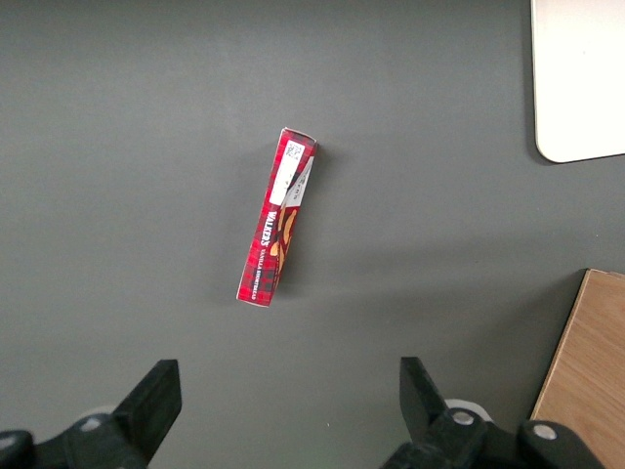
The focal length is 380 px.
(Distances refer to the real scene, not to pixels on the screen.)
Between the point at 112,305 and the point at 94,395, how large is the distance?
157 mm

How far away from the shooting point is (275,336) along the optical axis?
0.567 metres

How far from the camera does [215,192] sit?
1.751 ft

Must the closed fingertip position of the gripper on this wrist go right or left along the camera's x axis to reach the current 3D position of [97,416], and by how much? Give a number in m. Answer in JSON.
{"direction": "left", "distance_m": 0.050}

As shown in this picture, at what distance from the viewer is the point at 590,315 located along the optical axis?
49.4 cm

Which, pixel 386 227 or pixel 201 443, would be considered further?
pixel 201 443

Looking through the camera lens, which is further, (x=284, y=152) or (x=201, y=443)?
(x=201, y=443)

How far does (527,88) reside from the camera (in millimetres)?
490

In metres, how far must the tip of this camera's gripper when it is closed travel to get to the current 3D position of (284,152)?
0.297

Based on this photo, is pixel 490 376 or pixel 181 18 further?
pixel 490 376

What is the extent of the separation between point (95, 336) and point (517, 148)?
0.670m

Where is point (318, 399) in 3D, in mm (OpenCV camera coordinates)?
(5, 245, 581)

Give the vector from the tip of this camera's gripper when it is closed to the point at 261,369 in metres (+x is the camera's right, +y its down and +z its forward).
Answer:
(-0.070, 0.146, 0.414)

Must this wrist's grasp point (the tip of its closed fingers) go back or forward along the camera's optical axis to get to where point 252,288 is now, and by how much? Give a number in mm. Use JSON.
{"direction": "forward", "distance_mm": 319}

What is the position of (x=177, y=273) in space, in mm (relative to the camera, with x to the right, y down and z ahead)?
(-203, 49, 556)

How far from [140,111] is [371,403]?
53.9 centimetres

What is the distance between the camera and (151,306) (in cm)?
56.6

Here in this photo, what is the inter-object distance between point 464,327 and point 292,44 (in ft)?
1.505

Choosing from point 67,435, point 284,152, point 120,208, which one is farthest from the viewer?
point 120,208

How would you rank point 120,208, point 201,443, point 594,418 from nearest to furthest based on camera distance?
point 594,418, point 120,208, point 201,443

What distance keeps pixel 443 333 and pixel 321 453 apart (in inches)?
10.75

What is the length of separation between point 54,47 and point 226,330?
1.484ft

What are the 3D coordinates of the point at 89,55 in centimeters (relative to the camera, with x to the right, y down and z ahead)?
(-30.2, -24.6, 50.3)

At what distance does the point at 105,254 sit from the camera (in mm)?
554

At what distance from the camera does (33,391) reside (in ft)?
1.962

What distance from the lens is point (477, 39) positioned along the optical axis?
48.2 cm

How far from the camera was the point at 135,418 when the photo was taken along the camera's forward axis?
114mm
